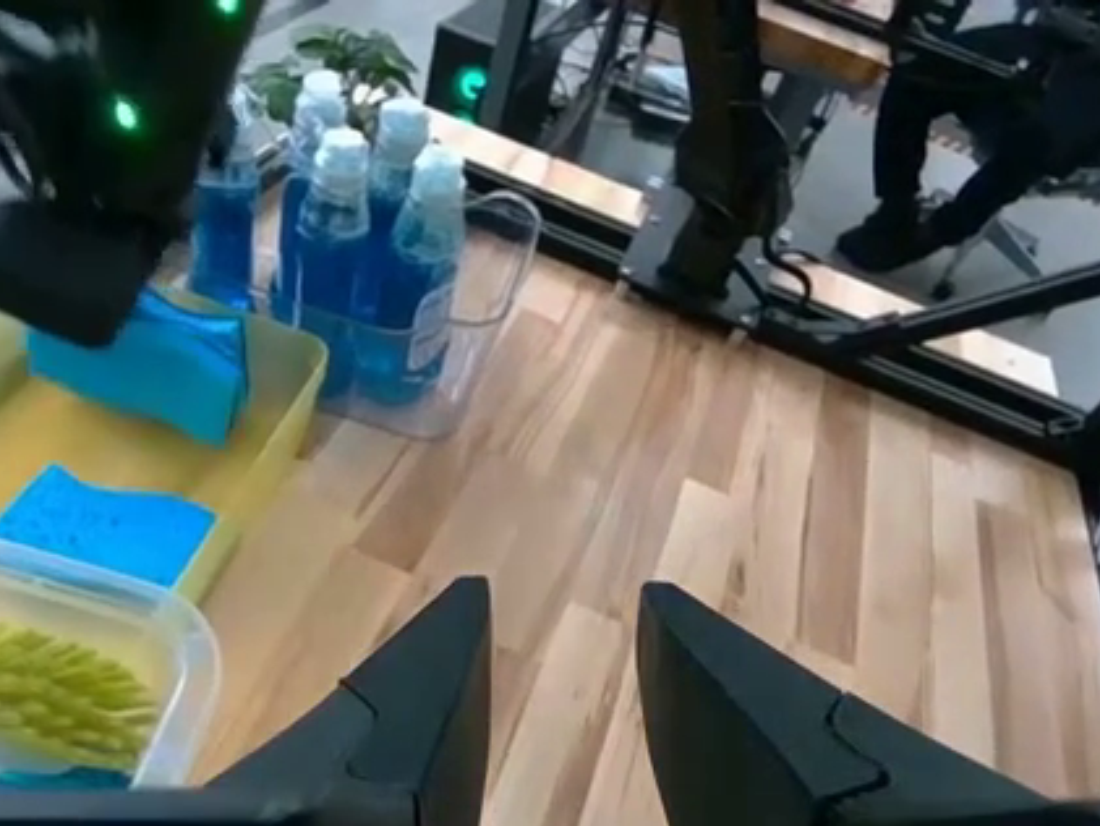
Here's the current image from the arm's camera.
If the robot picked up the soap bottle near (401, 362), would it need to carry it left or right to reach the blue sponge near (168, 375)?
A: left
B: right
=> A
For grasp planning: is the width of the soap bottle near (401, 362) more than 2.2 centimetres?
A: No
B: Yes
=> B
